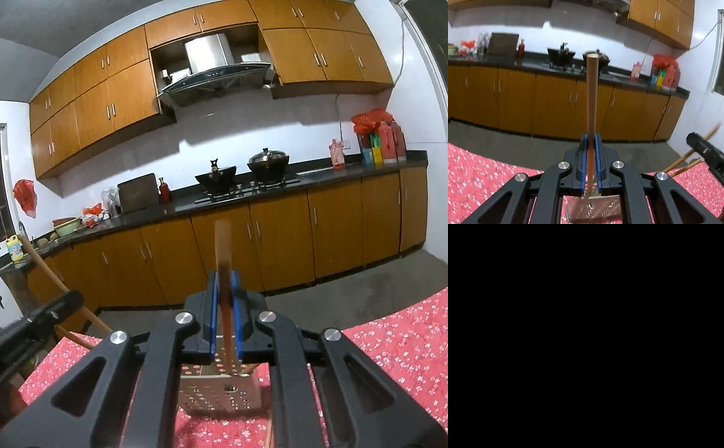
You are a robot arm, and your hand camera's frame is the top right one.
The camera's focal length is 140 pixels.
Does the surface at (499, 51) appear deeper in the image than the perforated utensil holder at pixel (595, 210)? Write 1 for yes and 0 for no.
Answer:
1
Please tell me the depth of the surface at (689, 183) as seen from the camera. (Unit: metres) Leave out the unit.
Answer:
0.399
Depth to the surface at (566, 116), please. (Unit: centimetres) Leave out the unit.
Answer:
140.4
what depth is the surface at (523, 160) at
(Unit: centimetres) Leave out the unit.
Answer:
113.1
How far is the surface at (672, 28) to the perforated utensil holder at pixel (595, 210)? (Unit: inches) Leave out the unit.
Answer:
81.1
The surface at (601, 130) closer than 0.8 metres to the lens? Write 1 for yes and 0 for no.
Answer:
0
